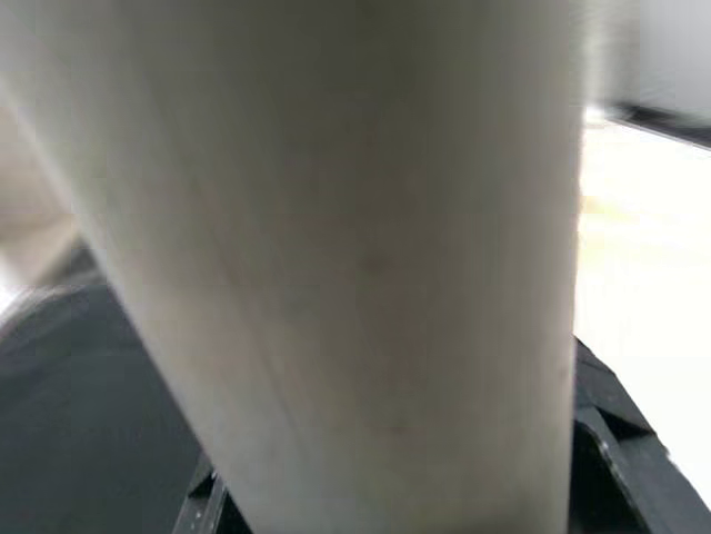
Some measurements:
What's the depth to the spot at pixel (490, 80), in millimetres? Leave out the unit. 42
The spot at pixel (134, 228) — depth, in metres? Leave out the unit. 0.047
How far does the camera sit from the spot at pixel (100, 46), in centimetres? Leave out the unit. 3.8
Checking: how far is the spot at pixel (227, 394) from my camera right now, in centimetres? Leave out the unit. 5.5
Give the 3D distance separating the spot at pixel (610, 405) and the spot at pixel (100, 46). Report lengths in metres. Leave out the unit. 0.075
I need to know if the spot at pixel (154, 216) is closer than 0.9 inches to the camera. No
